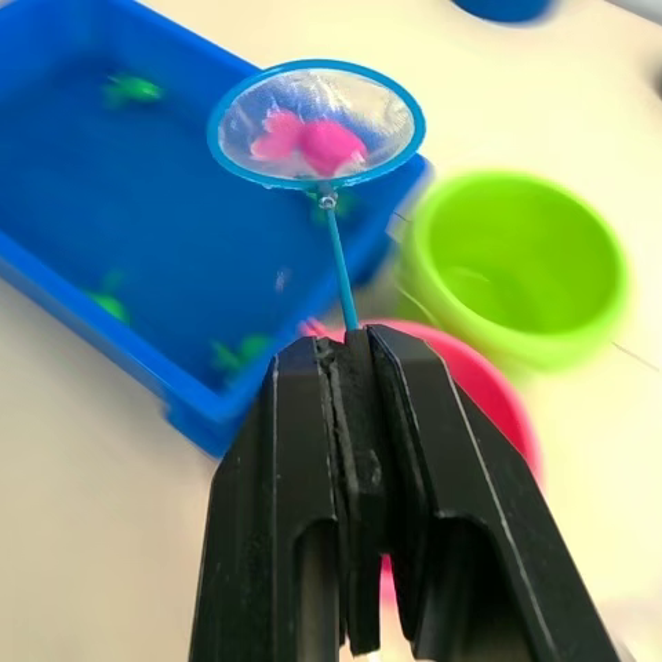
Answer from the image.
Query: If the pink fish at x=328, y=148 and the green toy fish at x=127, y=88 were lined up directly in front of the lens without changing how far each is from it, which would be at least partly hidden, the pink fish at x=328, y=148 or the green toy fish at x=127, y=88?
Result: The green toy fish.
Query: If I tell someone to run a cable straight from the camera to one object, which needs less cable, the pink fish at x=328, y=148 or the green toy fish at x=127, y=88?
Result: The pink fish.
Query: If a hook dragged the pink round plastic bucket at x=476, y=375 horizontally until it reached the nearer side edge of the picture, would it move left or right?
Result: Right.
